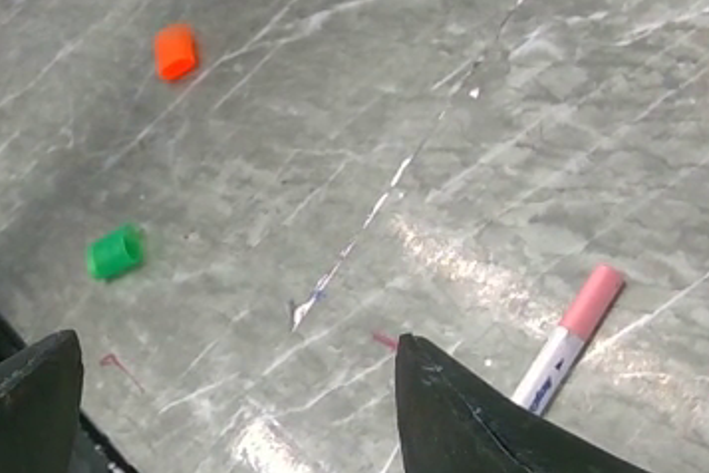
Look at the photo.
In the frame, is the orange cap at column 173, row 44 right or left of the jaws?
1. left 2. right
1
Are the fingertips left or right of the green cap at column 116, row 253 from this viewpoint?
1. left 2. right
2
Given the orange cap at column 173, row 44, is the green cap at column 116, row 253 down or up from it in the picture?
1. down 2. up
1
